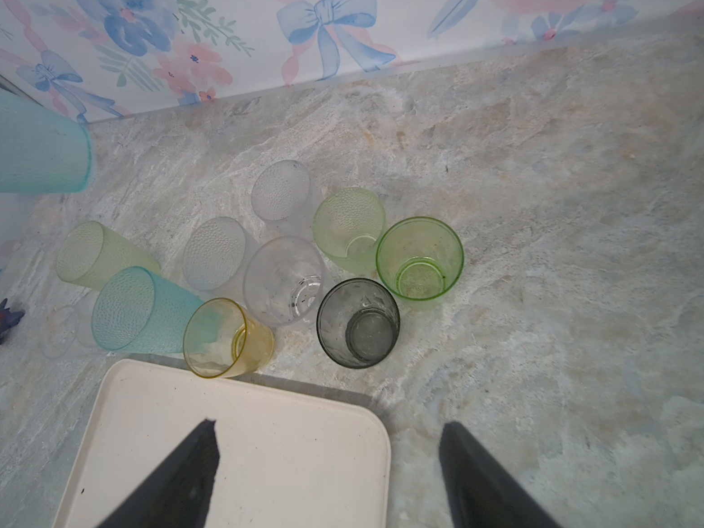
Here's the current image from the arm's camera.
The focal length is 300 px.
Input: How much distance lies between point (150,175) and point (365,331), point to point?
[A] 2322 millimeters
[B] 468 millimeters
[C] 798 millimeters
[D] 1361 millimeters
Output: [B] 468 millimeters
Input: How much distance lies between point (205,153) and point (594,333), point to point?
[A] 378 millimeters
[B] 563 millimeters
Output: [B] 563 millimeters
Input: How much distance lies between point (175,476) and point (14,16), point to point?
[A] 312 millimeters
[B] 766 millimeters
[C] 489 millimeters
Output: [B] 766 millimeters
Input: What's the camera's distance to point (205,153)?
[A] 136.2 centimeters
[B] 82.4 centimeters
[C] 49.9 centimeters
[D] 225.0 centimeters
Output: [C] 49.9 centimeters
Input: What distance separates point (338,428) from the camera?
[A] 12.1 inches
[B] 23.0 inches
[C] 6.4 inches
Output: [A] 12.1 inches
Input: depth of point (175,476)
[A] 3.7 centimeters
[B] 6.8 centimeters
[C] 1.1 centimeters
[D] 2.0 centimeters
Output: [B] 6.8 centimeters
